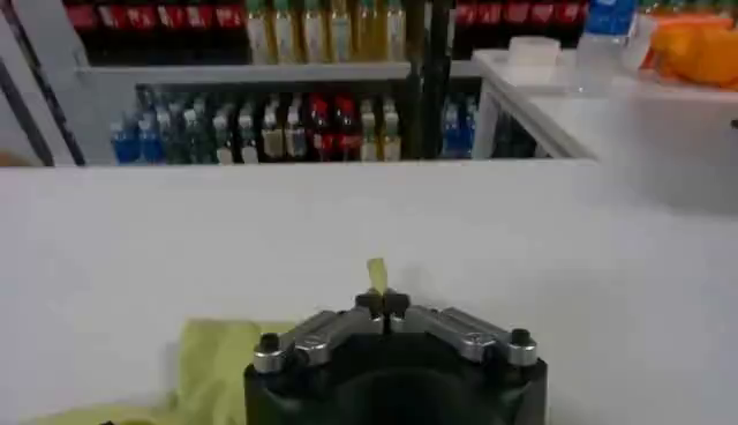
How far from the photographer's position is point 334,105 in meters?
1.143

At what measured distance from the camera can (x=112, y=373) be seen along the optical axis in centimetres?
20.5

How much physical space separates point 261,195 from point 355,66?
30.66 inches

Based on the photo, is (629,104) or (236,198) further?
(629,104)

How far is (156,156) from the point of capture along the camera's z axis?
1127 mm

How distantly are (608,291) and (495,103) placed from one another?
76.2 centimetres

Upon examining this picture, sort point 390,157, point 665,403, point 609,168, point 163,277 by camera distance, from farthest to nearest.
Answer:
point 390,157, point 609,168, point 163,277, point 665,403

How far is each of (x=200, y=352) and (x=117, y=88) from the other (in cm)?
129.4

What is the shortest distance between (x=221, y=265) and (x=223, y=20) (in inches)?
36.28

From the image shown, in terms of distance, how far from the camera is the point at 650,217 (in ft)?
1.087

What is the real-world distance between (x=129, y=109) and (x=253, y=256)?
1.197 meters

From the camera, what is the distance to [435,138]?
1066 mm

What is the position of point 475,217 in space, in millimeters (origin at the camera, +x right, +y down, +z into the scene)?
(88, -2, 330)

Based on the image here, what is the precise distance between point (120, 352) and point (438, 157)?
1.012m

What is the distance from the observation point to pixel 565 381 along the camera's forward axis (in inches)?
7.96

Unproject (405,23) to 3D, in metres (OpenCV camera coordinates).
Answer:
(0.085, -0.519, 1.008)

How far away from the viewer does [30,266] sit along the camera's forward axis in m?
0.276

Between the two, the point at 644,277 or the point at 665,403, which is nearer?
the point at 665,403

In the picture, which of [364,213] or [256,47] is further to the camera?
[256,47]

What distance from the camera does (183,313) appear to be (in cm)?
24.1

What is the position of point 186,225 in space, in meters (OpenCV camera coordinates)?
(-0.156, 0.005, 0.317)

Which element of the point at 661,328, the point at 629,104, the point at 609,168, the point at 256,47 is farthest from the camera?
the point at 256,47

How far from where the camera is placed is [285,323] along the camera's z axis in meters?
0.231
